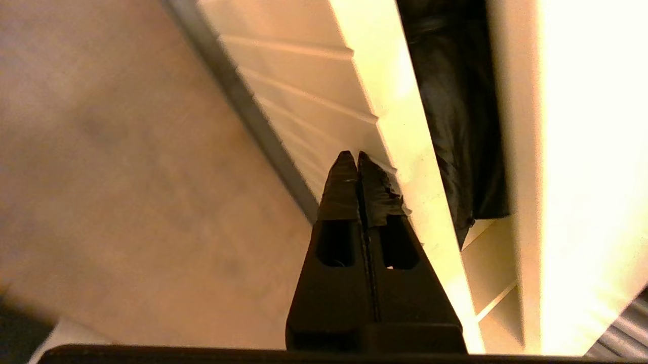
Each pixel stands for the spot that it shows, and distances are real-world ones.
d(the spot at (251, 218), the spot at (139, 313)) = 9.6 in.
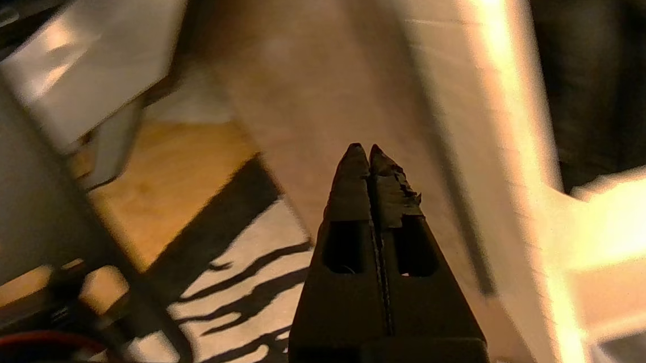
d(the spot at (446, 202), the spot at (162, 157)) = 20.0 in.
